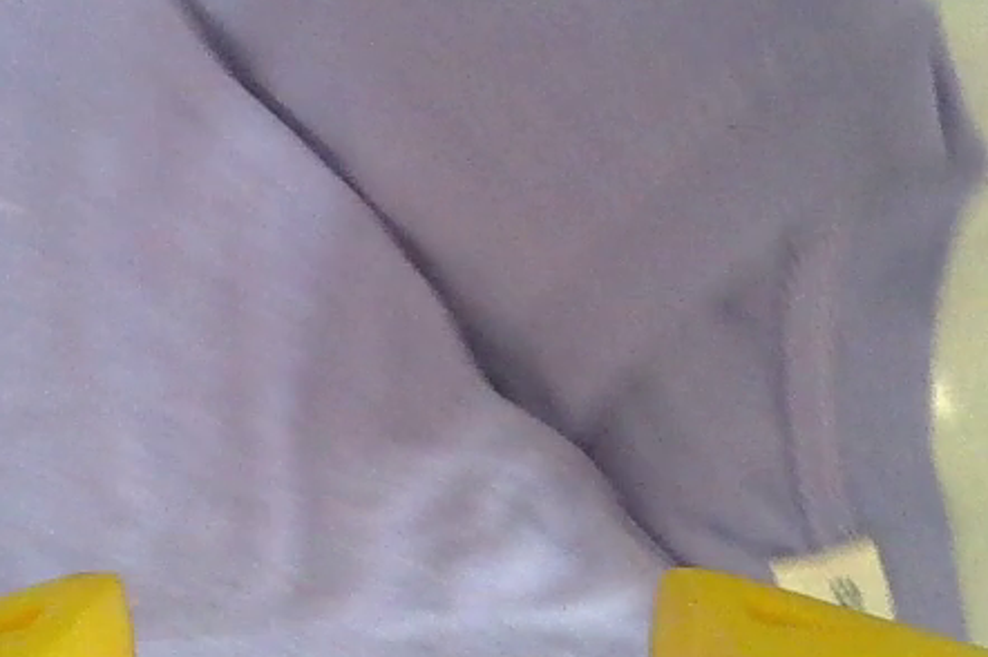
Input: Which side of the photo is the fabric at <213, 215> not on, right or left?
Output: Right
Input: If each half of the frame held a separate inventory, which half's inventory, right or left, would be missing the fabric at <213, 215>?
Output: Right
